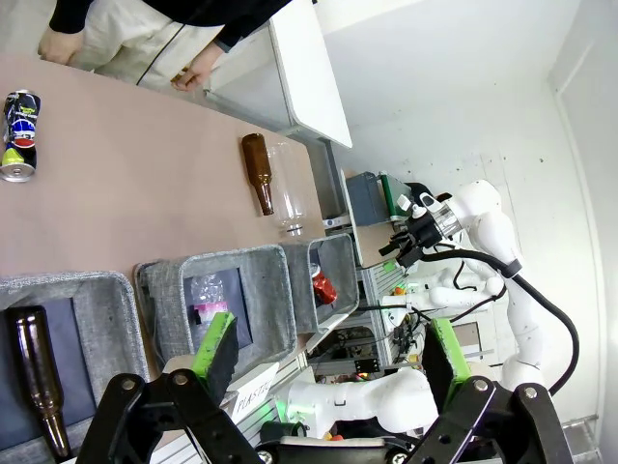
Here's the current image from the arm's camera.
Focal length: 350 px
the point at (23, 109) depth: 1 ft
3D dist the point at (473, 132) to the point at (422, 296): 6 ft
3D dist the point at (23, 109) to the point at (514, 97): 13 ft
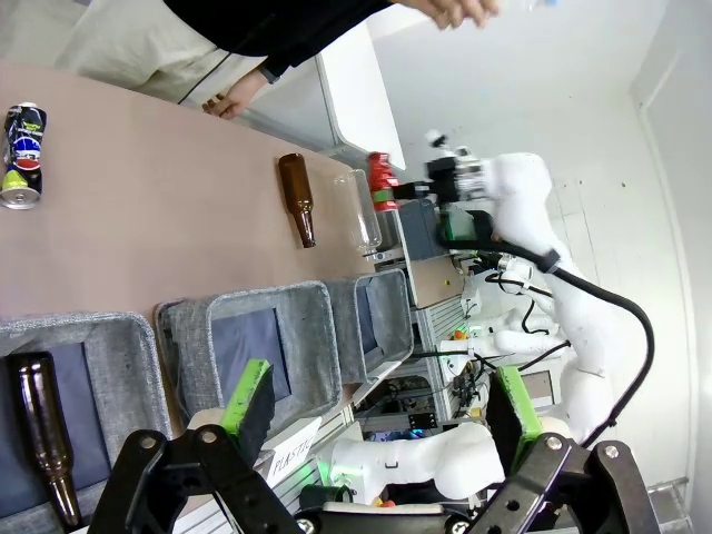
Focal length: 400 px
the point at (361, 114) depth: 4 ft
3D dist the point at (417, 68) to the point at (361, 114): 5 ft
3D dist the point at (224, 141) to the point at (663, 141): 12 ft
